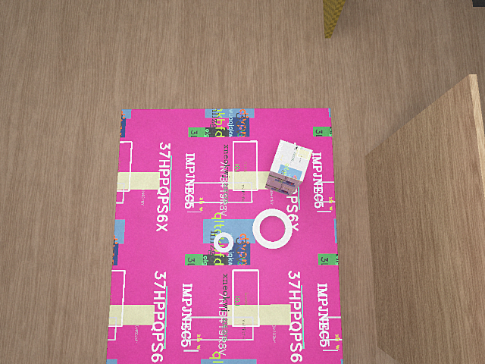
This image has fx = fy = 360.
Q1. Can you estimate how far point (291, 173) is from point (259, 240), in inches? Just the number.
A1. 10.9

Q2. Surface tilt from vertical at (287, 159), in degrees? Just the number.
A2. 90

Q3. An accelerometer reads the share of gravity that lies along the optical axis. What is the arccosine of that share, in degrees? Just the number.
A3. 11

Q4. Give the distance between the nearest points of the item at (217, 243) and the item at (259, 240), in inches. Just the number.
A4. 2.4

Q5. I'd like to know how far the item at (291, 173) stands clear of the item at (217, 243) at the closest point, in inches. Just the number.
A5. 6.9

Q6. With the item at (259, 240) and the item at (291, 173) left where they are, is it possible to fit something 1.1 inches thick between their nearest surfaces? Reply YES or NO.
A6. YES

